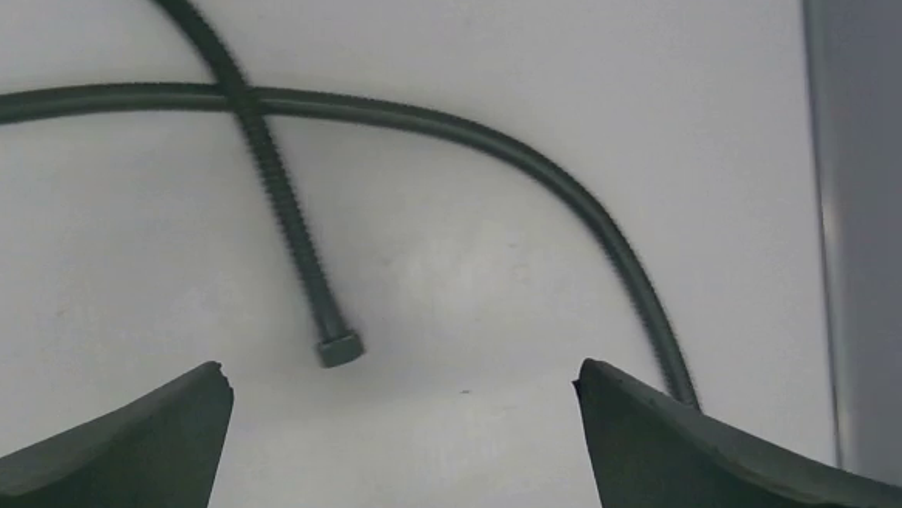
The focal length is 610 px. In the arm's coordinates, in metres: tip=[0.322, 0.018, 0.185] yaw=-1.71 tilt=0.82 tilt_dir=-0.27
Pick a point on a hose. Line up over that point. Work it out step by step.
Hose: at (109, 98)
Where the gripper would land: (364, 311)
Offset right in the image: about -0.122 m
Offset up in the image: about 0.105 m
Image right, in the arm's axes = (cos(yaw), sin(yaw)) = (cos(-1.71), sin(-1.71)) = (-0.139, -0.990)
Image up, in the arm's axes = (-sin(yaw), cos(yaw)) = (0.990, -0.139)
Move = offset right * image right + offset up * image up = -0.122 * (-0.139, -0.990) + 0.105 * (0.990, -0.139) = (0.121, 0.106) m
Goal = tip + move = (0.322, 0.018) + (0.121, 0.106) = (0.443, 0.124) m
Distance to move = sqrt(0.121^2 + 0.106^2) = 0.161 m
Lined up before the move (within 0.02 m)? 0.161 >= 0.02, so no
